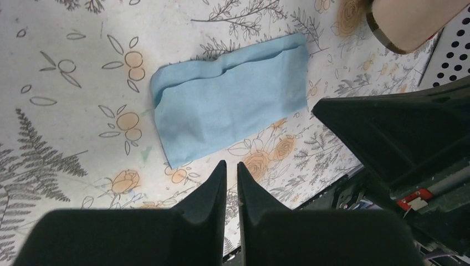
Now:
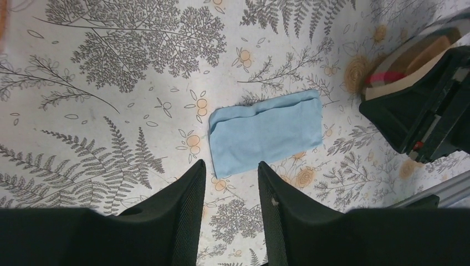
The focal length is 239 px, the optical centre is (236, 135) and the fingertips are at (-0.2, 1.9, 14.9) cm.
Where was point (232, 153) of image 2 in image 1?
[190, 132]
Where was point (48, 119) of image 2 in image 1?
out of view
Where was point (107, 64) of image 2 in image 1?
out of view
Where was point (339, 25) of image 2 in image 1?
out of view
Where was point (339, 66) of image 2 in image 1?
[332, 0]
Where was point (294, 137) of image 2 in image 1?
[273, 101]
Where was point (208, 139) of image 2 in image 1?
[152, 116]
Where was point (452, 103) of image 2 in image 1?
out of view
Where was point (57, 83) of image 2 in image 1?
out of view
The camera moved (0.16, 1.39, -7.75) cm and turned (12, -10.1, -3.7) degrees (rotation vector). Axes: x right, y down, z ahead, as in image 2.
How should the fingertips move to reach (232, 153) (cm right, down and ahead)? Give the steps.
In image 1: (190, 132)
Lens distortion: small
Without the rotation = (190, 132) rotated by (-12, 10.1, 3.7) degrees = (231, 181)
Shift in y = 181 − 153 = 28 px
Pixels from centre = 181 − 135 = 46 px
Depth = (focal length × move down − pixels from centre × move ahead) / shift = (239 × 1.39 − 46 × (-7.75)) / 28 = (332.21 − (-356.5)) / 28 = 688.71 / 28 = 24.6 cm
Right of the camera = (x − centre x) × depth / focal length = (232 − 236) × 24.6 / 239 = -0.4 cm
Down from the camera = (y − centre y) × depth / focal length = (153 − 135) × 24.6 / 239 = 1.9 cm
Offset = (right, down, depth) − fingertips = (-0.4, 1.9, 24.6) − (-0.2, 1.9, 14.9) = (-0.2, 0.0, 9.7) cm
Between the fingers? no
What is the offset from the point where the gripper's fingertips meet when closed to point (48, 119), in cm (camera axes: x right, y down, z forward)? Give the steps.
In image 1: out of view, so can't triangulate
Estimated depth ≈ 17.7 cm
Right of the camera ≈ -14.1 cm
Down from the camera ≈ -1.2 cm
Offset = (right, down, depth) − fingertips = (-14.1, -1.2, 17.7) − (-0.2, 1.9, 14.9) = (-13.9, -3.1, 2.8) cm
Between the fingers? no
